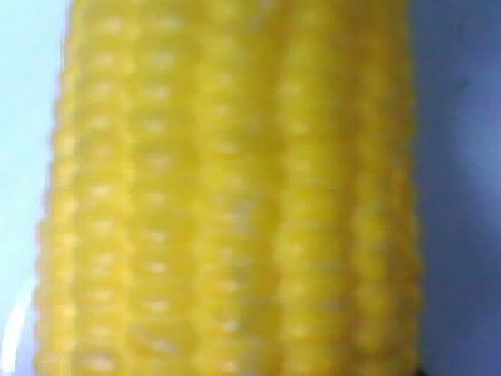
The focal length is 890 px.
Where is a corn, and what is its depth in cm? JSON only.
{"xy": [227, 295], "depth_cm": 8.9}
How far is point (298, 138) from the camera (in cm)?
9.2
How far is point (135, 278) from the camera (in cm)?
9.1
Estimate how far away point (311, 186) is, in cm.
9.2
